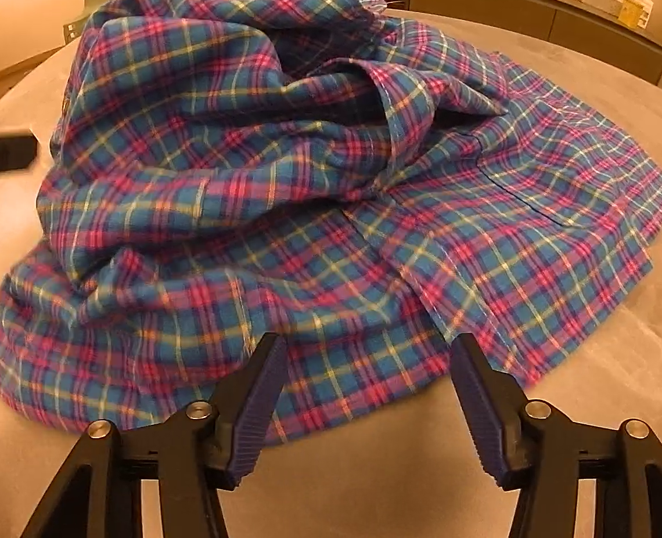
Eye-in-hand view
Depth estimate for the point at (353, 135), please. Give it in cm.
16.9 centimetres from the camera.
Is the point at (310, 251) more remote from the camera than the point at (339, 425)?
Yes.
The point at (409, 313) to the point at (322, 535), how far? Give it in cm.
approx 10.6 centimetres
